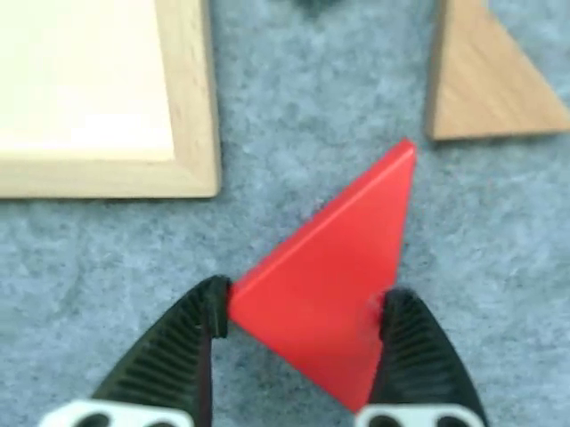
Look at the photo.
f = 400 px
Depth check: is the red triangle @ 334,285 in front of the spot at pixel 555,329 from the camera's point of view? Yep
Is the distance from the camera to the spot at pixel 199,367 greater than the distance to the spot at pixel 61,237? Nope
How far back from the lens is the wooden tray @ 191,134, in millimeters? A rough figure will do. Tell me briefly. 94 mm, roughly.
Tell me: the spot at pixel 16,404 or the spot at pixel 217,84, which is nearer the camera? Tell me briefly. The spot at pixel 217,84, it seems.
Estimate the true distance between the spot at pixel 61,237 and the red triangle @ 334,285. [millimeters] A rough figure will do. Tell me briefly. Best guess: 79 mm.
